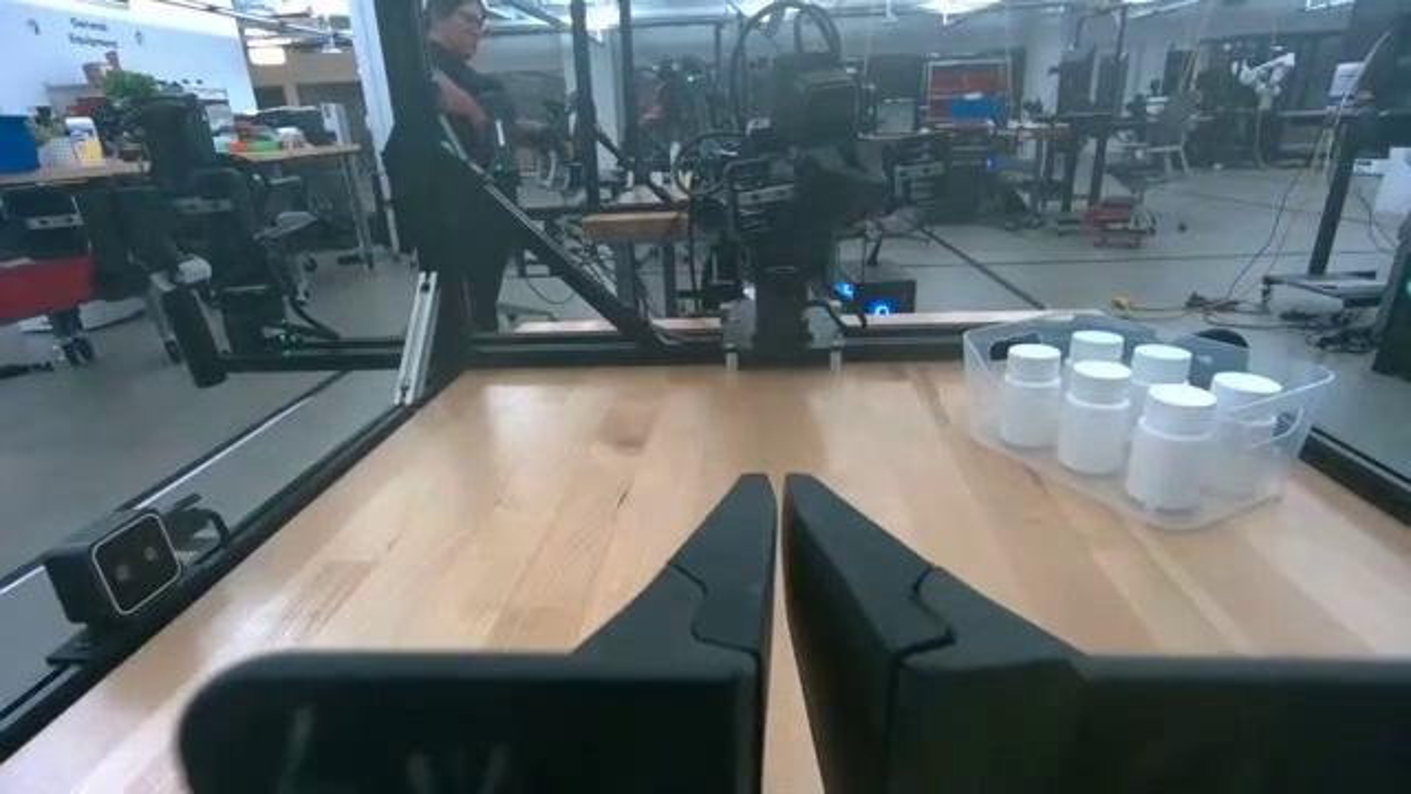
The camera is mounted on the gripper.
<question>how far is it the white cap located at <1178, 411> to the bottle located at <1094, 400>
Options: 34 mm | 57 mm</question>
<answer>57 mm</answer>
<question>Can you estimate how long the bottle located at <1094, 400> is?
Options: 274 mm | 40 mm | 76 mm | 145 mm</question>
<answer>76 mm</answer>
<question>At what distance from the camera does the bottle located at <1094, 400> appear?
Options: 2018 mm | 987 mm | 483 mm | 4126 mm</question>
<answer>483 mm</answer>
